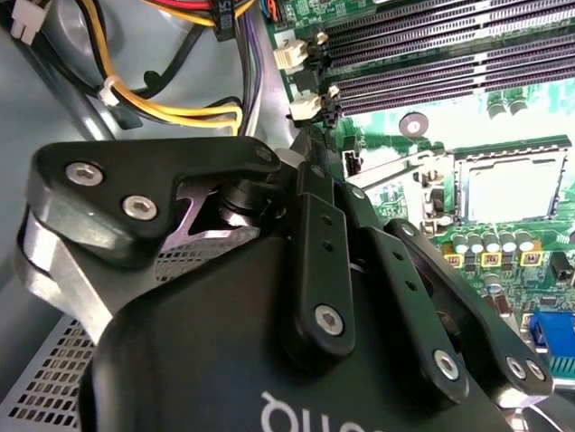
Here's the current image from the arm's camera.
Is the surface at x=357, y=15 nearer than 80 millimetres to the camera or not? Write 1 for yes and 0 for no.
0
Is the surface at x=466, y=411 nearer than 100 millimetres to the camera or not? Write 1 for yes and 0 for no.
1
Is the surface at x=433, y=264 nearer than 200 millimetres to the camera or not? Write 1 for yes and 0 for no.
1
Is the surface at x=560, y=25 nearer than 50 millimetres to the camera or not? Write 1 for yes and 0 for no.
0
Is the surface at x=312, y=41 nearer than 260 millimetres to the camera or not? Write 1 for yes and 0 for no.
1
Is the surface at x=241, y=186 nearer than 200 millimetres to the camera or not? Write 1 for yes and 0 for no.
1
